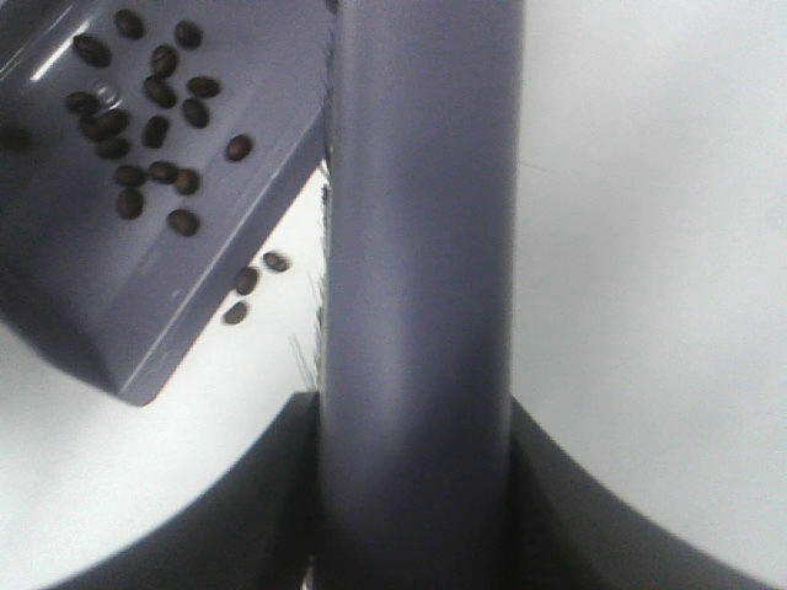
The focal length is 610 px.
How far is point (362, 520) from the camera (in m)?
0.091
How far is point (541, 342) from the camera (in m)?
0.230
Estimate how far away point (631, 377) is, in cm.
23.2
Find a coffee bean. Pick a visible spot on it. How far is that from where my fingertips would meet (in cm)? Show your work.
Where the fingertips would meet: at (394, 433), depth ≈ 12.0 cm
Coffee bean: at (89, 48), depth ≈ 22.0 cm
Forward = object depth − fingertip depth = 22.0 − 12.0 = 10.0 cm
Right of the fingertips ≈ -10.8 cm
Down from the fingertips ≈ -11.1 cm
Total distance = √(forward² + right² + down²) = √(10.0² + (-10.8)² + (-11.1)²) = 18.4 cm
